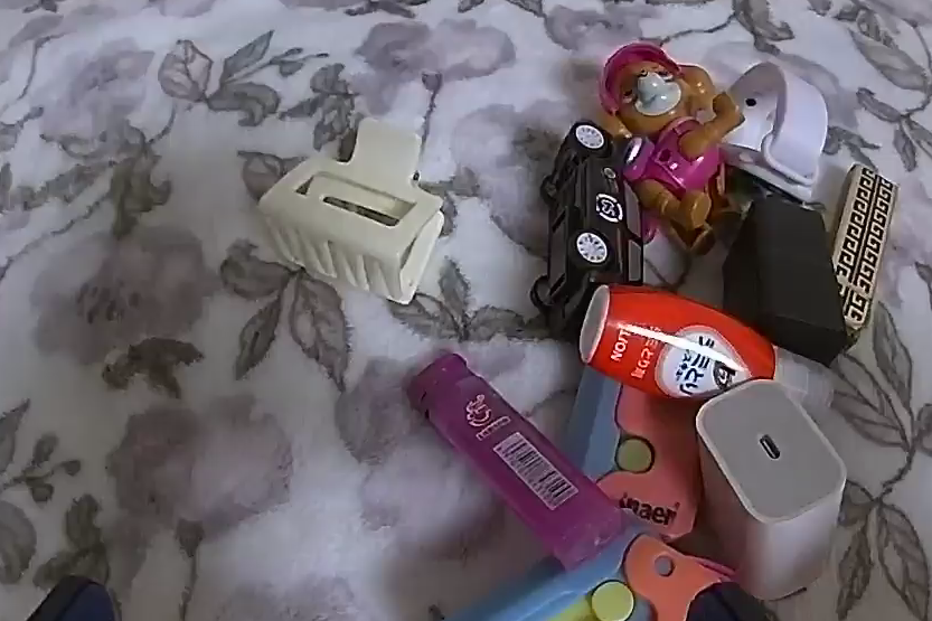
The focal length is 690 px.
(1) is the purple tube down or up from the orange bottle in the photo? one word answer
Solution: Down.
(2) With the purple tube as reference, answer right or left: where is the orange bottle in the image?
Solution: Right.
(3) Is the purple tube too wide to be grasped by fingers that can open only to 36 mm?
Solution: No.
